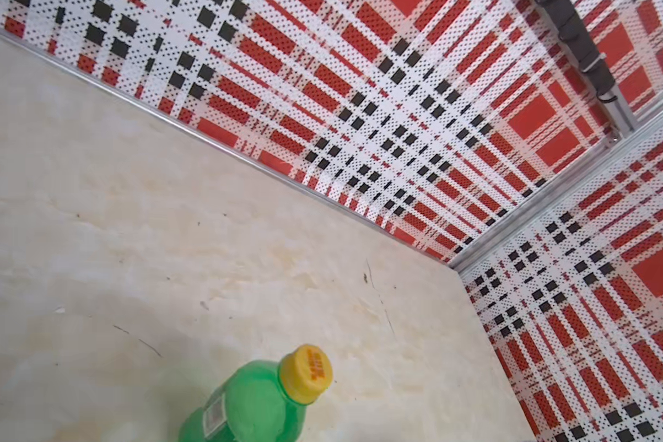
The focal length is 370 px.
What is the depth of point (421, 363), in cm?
59.7
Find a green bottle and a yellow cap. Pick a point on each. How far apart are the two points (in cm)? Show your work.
Green bottle: at (244, 431), depth ≈ 23.1 cm
Yellow cap: at (307, 373), depth ≈ 21.8 cm
Difference in the image plane ≈ 5.5 cm
Depth difference = 23.1 − 21.8 = 1.3 cm
Total distance = √(difference in the image plane² + depth difference²) = √(5.5² + 1.3²) = 5.7 cm
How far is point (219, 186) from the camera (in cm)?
53.5
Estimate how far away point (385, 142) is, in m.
0.706
